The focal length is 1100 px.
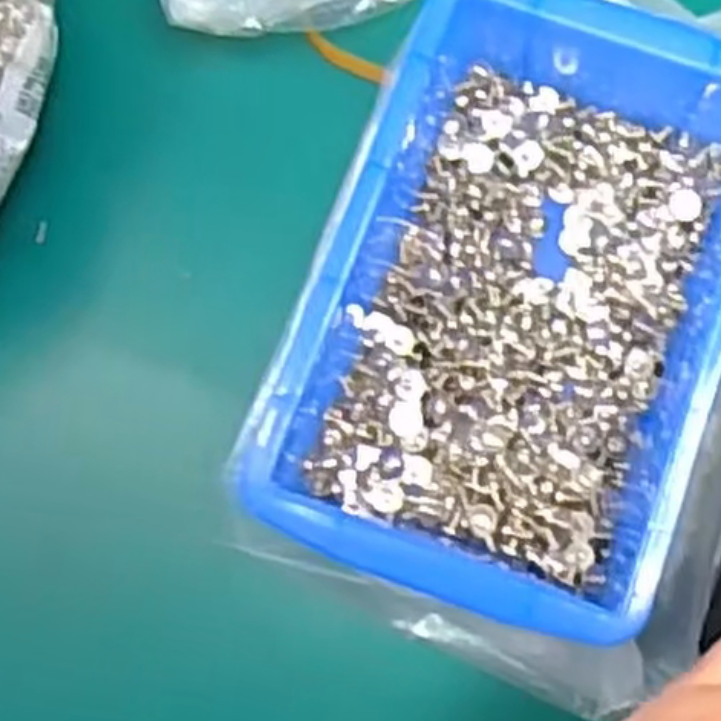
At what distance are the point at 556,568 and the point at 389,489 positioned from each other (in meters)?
0.047

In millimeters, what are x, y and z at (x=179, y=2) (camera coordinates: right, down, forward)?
(-49, -98, 300)

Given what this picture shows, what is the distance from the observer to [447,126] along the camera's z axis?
0.994ft

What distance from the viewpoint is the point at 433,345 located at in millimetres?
296

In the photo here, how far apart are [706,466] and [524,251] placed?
0.076 metres

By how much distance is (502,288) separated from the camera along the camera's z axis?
0.302m

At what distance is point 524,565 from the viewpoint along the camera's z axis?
11.14 inches

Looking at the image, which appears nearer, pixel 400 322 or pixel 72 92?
pixel 400 322

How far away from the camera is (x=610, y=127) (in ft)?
0.992

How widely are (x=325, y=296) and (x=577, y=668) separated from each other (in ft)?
0.380

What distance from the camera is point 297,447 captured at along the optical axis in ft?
0.929

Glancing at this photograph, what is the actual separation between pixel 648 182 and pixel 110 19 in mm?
167

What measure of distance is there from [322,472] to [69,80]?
0.142 meters

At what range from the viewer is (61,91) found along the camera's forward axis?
1.074ft

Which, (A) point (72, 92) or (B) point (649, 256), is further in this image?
(A) point (72, 92)

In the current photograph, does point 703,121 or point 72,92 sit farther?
point 72,92

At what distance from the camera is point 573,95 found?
0.303m

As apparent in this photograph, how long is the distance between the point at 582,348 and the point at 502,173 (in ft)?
0.177

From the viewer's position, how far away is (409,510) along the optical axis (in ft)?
0.930

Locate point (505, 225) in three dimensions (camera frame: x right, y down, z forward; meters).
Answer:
(0.041, -0.038, 0.306)

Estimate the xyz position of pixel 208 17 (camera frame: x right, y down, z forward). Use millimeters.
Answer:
(-42, -95, 302)
